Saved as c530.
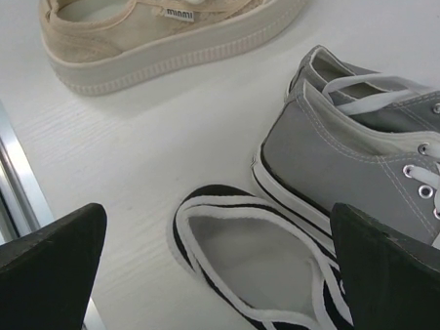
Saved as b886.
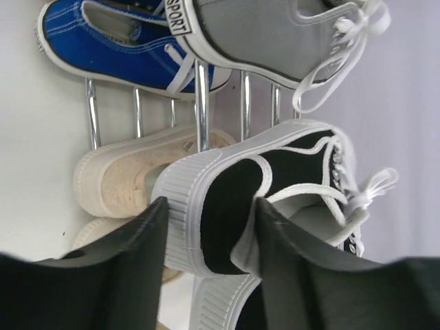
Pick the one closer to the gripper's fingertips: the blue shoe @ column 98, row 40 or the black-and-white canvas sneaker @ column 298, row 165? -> the black-and-white canvas sneaker
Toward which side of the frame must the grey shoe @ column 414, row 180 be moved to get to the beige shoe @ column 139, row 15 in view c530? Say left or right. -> left
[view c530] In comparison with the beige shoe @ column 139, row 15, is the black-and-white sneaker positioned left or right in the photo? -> right
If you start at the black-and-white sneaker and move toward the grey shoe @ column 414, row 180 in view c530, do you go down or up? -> up
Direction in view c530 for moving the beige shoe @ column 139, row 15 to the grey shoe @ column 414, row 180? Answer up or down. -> down
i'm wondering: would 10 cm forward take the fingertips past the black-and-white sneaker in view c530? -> yep
